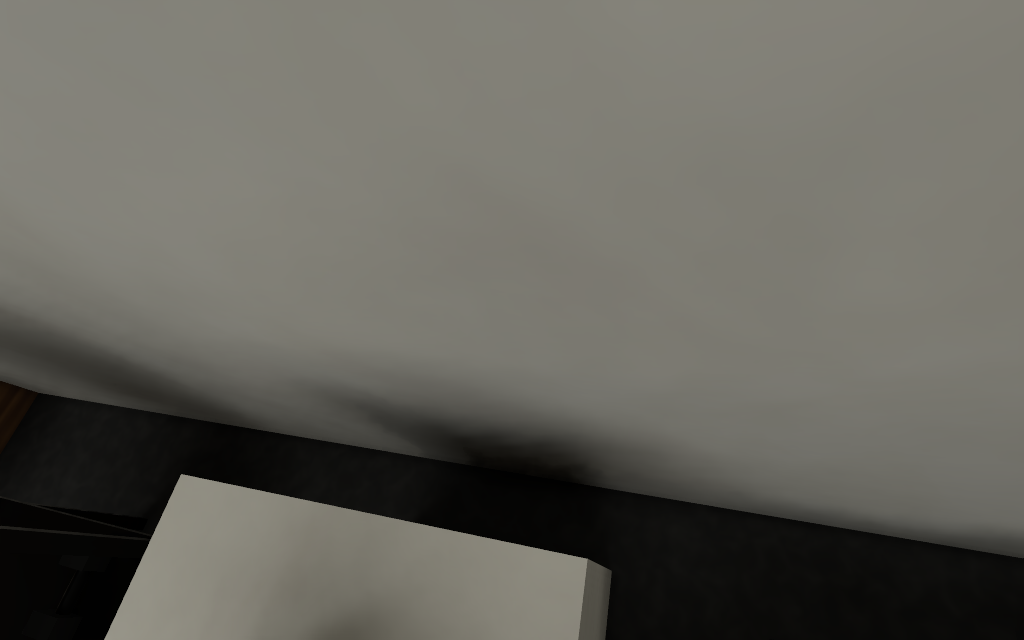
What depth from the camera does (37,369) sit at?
1.211 meters

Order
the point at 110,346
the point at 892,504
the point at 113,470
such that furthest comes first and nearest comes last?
the point at 113,470
the point at 110,346
the point at 892,504

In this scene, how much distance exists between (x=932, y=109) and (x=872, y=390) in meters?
0.303

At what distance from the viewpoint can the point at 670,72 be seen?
0.639ft

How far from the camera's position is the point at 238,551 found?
21.62 inches

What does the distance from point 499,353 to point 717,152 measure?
32.0 centimetres

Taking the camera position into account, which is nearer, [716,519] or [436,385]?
[436,385]

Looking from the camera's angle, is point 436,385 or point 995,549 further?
point 995,549

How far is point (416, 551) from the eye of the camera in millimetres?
510

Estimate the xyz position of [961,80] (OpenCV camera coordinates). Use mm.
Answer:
(160, -85, 176)

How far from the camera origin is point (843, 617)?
0.961 metres

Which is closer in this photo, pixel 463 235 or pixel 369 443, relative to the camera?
pixel 463 235

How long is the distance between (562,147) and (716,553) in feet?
3.546

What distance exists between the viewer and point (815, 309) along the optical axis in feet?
1.063

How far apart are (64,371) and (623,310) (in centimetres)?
138.1

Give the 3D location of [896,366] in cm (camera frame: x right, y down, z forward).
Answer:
(28.8, 3.5, 37.1)

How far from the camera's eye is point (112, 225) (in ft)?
1.356

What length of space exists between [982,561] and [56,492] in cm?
232.6

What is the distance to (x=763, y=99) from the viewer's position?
7.77 inches

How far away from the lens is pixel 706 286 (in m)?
0.324

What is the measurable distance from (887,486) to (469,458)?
2.571 feet

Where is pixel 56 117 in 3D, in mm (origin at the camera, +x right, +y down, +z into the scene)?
(-273, -121, 296)

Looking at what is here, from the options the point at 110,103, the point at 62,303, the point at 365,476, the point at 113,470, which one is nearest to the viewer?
the point at 110,103
